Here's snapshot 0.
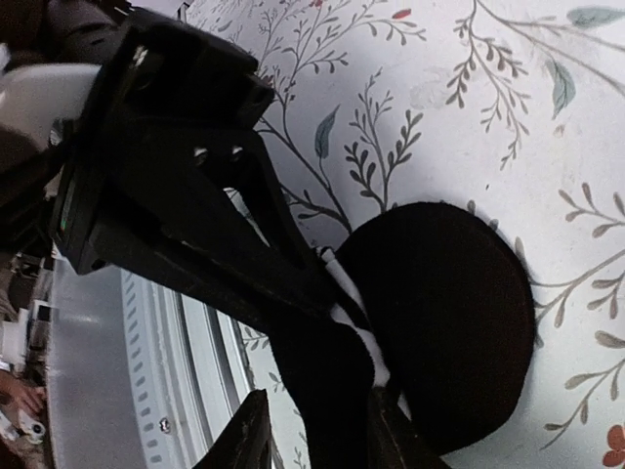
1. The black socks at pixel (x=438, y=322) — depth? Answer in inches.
approximately 3.8 in
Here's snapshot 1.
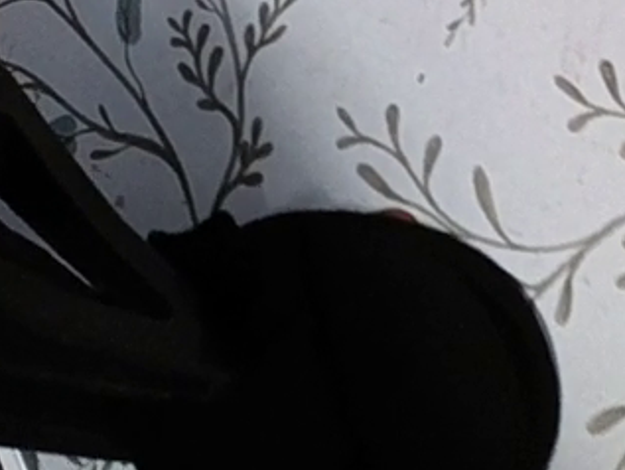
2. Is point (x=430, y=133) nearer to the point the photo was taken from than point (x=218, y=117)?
yep
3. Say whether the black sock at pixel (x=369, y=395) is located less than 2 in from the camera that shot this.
nope
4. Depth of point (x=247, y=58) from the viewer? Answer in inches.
approximately 5.4 in
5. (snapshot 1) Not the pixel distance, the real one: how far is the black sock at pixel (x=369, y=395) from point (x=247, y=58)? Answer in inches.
approximately 2.9 in
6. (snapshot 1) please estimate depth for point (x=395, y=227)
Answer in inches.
approximately 4.5 in
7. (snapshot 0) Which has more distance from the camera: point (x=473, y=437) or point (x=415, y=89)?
point (x=415, y=89)
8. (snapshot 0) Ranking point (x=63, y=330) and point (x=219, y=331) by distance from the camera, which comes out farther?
point (x=63, y=330)
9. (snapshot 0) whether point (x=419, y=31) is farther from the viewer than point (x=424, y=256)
yep
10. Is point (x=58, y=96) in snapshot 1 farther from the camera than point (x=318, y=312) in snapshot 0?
yep
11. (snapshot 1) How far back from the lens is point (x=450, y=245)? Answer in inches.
approximately 4.4 in
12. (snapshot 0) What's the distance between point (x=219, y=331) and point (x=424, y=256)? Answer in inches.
approximately 4.3 in
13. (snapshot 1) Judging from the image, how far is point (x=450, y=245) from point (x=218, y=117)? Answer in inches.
approximately 2.3 in
